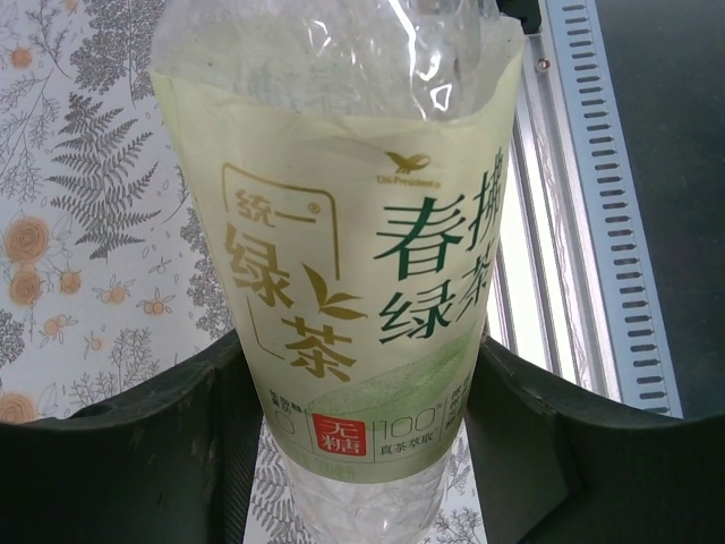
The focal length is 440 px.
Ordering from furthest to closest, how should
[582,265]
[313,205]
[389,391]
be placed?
[582,265] → [389,391] → [313,205]

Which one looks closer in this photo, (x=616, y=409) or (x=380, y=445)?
(x=616, y=409)

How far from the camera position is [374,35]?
63 mm

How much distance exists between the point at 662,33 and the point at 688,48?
2.4cm

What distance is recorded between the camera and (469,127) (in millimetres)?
61

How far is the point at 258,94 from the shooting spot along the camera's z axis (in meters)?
0.061

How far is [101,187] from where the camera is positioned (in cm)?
38.0

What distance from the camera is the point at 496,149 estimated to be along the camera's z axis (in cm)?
6.9

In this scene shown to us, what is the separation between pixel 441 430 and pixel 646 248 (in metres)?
0.311

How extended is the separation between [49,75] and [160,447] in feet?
1.525

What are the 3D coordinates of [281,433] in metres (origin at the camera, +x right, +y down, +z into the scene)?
(-0.020, 0.042, 0.116)

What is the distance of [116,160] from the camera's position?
383 mm

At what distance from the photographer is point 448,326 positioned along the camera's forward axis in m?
0.085

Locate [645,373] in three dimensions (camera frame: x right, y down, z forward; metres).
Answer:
(0.212, 0.074, 0.325)

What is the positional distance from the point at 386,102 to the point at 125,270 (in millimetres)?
364

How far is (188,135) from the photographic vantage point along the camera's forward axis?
6.7cm

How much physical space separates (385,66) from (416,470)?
0.099 m

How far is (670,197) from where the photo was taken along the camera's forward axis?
0.344m

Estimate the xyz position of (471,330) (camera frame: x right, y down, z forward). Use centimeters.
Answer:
(2.4, 1.2, 9.4)

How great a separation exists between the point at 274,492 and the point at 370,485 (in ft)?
0.804

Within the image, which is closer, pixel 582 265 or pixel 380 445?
pixel 380 445

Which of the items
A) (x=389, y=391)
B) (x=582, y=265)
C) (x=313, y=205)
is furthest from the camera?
(x=582, y=265)

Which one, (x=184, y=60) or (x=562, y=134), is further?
(x=562, y=134)
